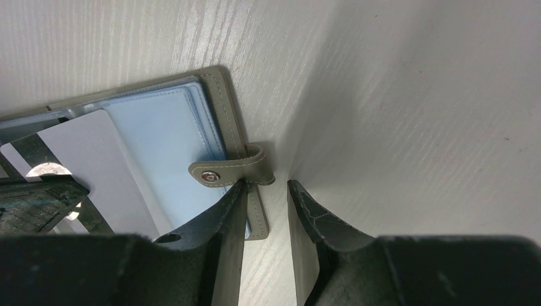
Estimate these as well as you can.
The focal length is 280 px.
1. Guess how far point 44,131 is from the lens.
145 millimetres.
2. Guess how far point 368,150 is from the lens.
137 millimetres.
3. Guess how far point 339,261 is from the lens.
46 millimetres.
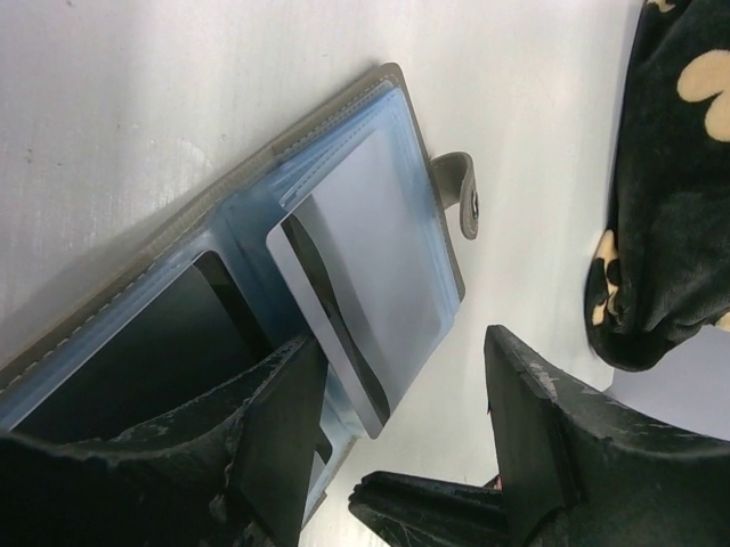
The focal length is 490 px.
4. Guess how far point 580,349 is from the lens.
425 millimetres.
5. Guess how far point 550,35 is from the lens.
274 millimetres.
6. Guess how far point 410,209 is from the lens.
166 millimetres.
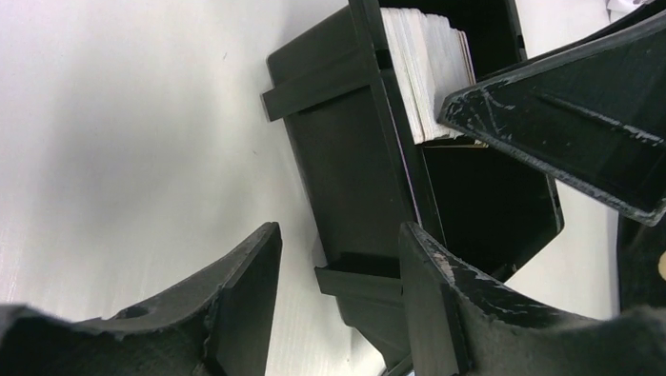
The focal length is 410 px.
7. Guess how far point 506,100 is from the lens.
145 millimetres.
8. Guess how far point 126,168 is from the lens.
158 millimetres.
9. Guess how far point 655,129 is from the lens.
126 millimetres.
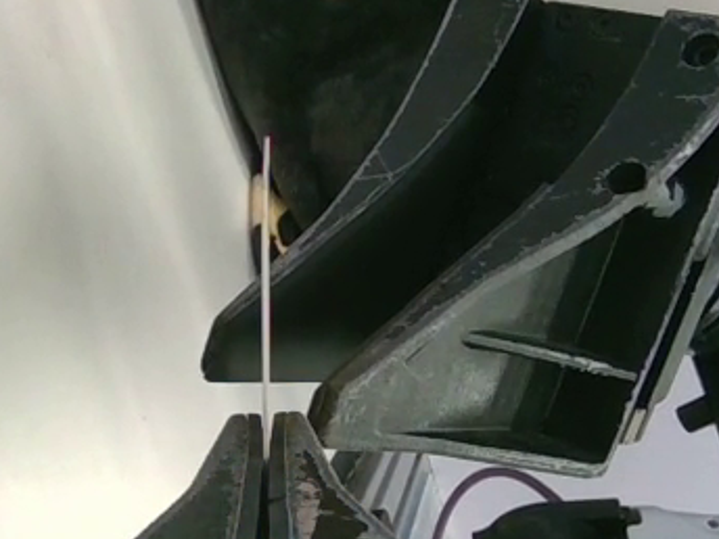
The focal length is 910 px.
10. Guess how far point 686,216 is from the lens.
192 millimetres.
11. Guess how far point 134,502 is from the lens.
310 millimetres.
12. Guess how far point 542,95 is from the lens.
222 millimetres.
